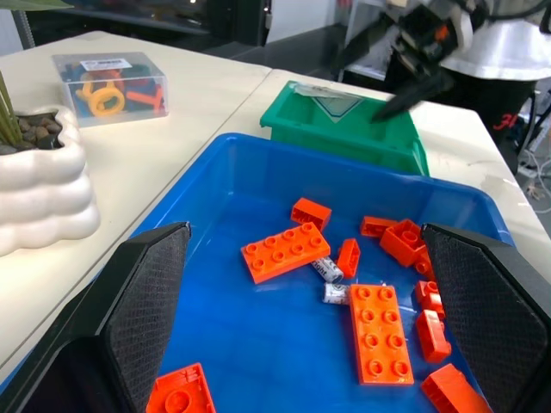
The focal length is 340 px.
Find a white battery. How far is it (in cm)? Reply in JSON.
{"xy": [324, 266], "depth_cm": 25.2}
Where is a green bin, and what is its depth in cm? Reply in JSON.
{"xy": [318, 133], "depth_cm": 29.4}
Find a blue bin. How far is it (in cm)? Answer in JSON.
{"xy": [272, 348], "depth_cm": 20.8}
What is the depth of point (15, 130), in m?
0.23
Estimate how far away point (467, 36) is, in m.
0.27
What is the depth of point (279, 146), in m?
0.30
